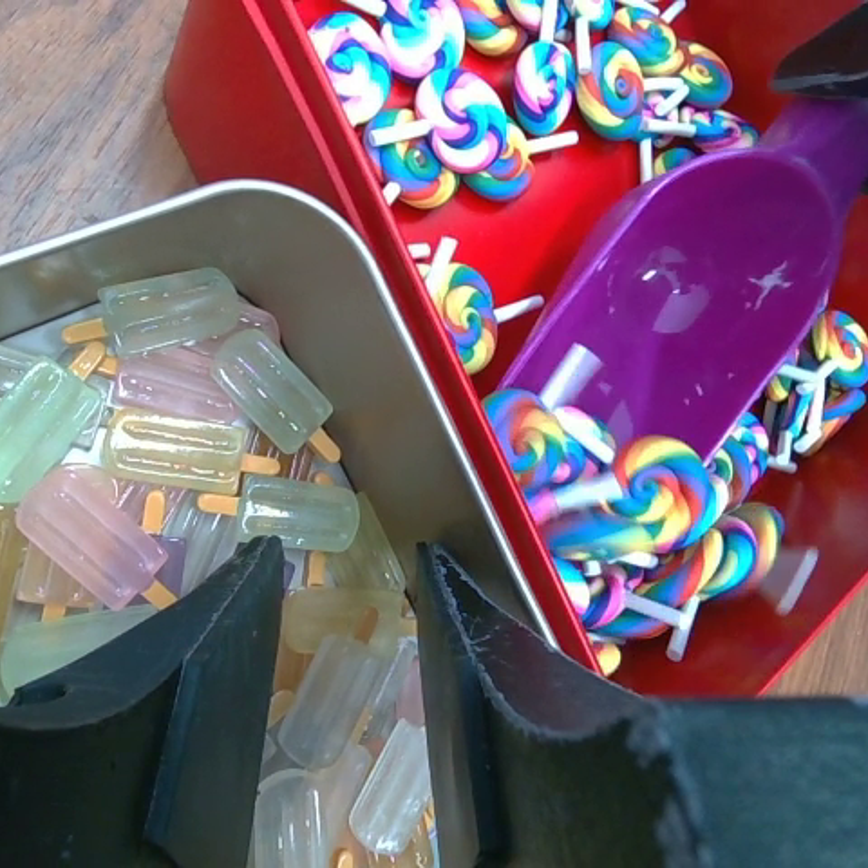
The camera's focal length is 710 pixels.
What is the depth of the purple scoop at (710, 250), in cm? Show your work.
Actual span: about 5.7 cm
Opposite edges: (624, 199), (817, 314)
Span in the image = sqrt((817 - 624)^2 + (314 - 199)^2) = 225 px
Distance = focal length * actual span / span in the image = 710 * 5.7 / 225 = 18.0 cm
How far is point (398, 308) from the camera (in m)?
0.12
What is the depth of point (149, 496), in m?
0.14
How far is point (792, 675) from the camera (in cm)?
23.9
